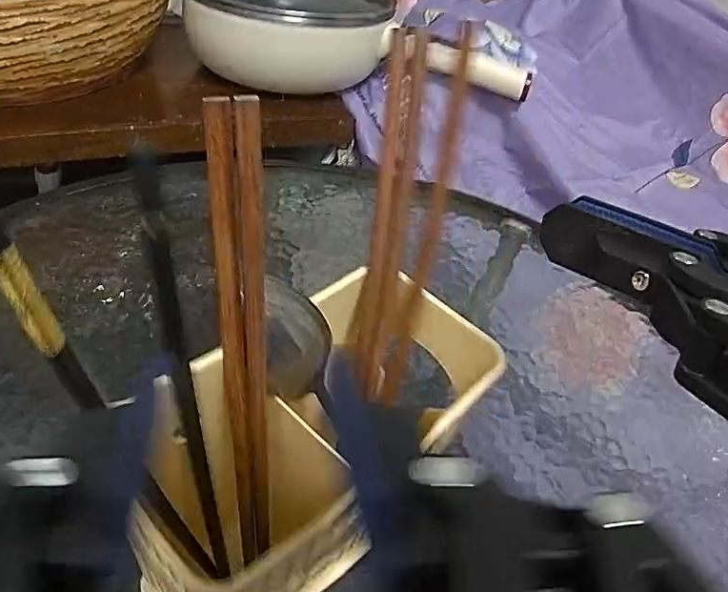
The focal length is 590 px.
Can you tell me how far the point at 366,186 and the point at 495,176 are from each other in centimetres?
23.3

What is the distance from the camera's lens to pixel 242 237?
17.4 centimetres

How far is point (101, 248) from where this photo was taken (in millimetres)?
450

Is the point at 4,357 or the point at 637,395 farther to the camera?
the point at 637,395

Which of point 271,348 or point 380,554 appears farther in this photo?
point 271,348

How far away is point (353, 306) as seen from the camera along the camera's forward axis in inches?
9.75

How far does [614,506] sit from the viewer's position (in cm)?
7.4

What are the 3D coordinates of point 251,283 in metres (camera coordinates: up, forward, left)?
(0.004, 0.181, 0.035)

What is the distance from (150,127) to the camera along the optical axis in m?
0.596

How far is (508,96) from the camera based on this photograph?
0.692 m

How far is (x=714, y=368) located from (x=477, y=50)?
2.249ft

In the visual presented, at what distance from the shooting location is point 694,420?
17.05 inches

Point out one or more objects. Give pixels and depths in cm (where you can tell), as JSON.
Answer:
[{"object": "dark chopstick", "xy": [168, 315]}, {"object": "utensil holder", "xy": [249, 581], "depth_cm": 14.3}]

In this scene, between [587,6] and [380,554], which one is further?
[587,6]

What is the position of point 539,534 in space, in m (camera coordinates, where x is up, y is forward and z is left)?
(-0.032, 0.072, -0.025)

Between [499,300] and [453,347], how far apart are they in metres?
0.275

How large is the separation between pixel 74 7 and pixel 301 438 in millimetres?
542

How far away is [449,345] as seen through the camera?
237 millimetres
